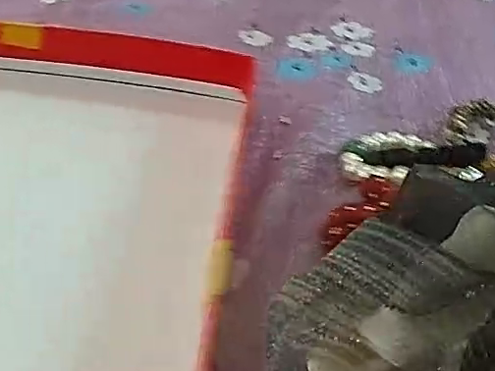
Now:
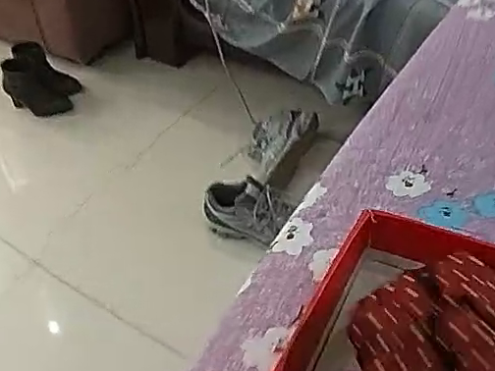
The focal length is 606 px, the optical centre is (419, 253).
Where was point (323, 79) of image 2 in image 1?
hidden
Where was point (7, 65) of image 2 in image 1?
out of view
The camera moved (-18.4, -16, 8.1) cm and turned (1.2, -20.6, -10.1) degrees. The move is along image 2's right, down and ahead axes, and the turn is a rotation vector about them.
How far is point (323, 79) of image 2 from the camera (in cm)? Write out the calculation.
In image 1: hidden, so can't triangulate
Depth ≈ 128.9 cm
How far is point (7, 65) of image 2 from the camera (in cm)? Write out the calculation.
In image 1: out of view, so can't triangulate
Depth ≈ 132.1 cm
